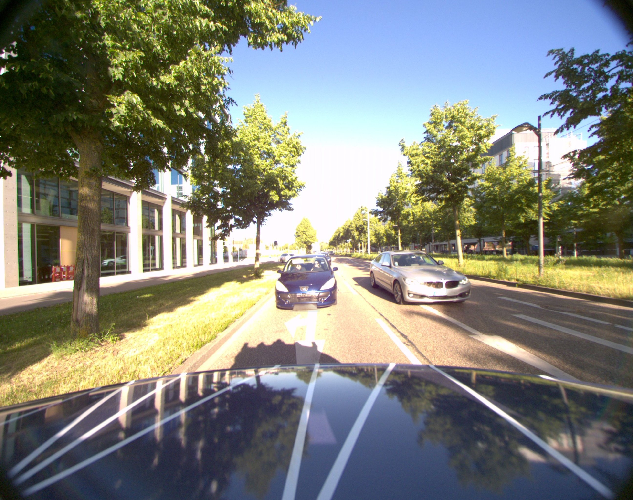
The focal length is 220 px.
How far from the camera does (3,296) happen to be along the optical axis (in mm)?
9102

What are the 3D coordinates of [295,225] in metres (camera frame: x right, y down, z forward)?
(-5.22, -6.27, 52.42)

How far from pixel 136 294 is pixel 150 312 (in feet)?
15.8

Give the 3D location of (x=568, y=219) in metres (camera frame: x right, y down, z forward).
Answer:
(28.37, -3.74, 25.19)

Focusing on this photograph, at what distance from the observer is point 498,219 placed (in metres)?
23.7

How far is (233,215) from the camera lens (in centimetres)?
1396

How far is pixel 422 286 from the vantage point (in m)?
6.11

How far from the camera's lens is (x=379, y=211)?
25.0 m

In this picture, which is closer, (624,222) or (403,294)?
(403,294)

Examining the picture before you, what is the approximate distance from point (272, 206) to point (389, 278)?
881 cm

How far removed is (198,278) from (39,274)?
8789mm

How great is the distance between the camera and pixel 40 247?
47.1 ft

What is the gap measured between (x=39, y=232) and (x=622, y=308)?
27031 mm

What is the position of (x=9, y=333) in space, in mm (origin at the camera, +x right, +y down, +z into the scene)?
(-6650, 1752, 4799)

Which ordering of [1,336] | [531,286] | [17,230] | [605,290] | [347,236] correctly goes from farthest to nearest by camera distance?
[347,236] → [17,230] → [531,286] → [605,290] → [1,336]

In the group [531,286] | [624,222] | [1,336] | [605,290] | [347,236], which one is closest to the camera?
[1,336]

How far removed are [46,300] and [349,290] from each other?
1161cm

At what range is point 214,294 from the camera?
8782mm

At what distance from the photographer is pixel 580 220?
24.9 meters

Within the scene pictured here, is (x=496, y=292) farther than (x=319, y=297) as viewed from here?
Yes

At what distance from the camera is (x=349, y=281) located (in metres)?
11.7

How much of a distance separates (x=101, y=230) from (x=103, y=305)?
45.2 feet

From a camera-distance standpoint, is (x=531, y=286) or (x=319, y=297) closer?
(x=319, y=297)
